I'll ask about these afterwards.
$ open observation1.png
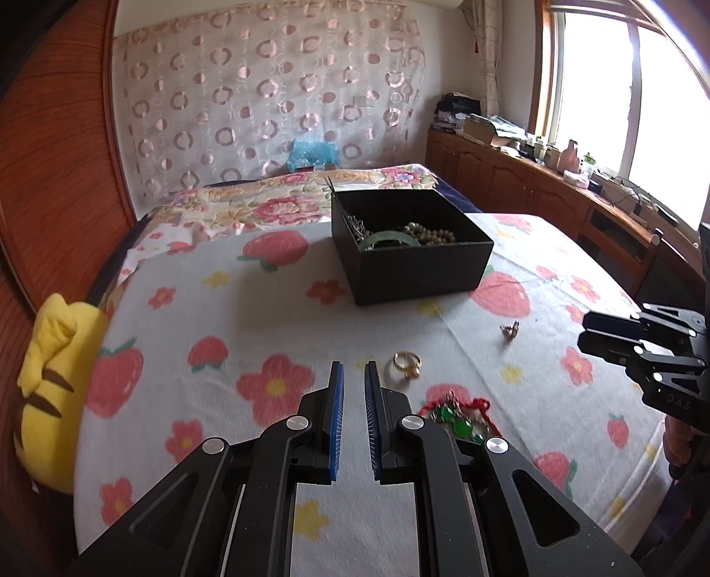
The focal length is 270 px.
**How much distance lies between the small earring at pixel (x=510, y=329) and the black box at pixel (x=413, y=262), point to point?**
roughly 11.0 cm

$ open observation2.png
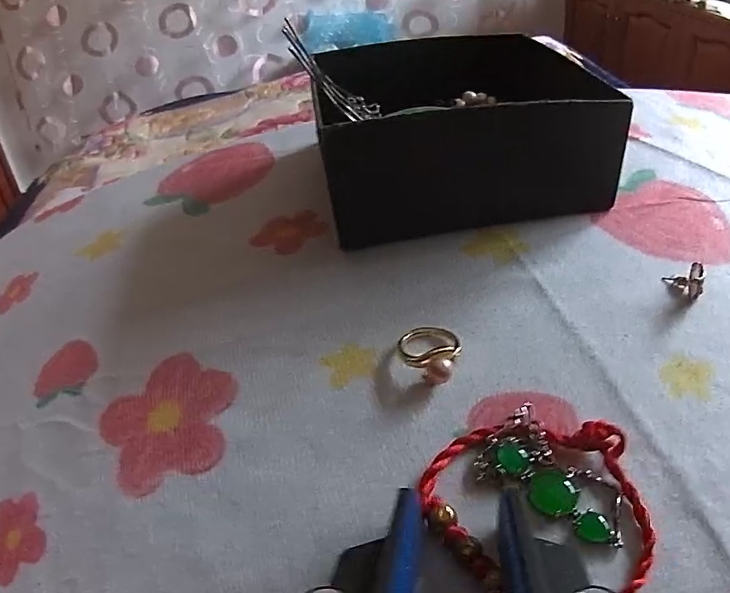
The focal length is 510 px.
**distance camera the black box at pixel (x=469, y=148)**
roughly 18.8 cm

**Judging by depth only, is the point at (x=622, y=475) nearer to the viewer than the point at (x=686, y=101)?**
yep

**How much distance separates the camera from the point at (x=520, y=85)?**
roughly 28.1 cm

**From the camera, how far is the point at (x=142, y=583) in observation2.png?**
roughly 11.9 cm

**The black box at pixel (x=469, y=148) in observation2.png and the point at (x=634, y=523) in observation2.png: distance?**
roughly 14.4 cm

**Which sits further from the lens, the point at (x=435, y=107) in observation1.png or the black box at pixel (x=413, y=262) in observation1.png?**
the point at (x=435, y=107) in observation1.png

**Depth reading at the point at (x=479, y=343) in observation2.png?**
roughly 16.7 cm

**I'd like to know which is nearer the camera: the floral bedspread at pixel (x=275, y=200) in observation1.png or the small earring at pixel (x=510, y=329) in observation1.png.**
the small earring

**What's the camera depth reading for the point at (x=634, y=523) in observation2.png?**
roughly 10.9 cm

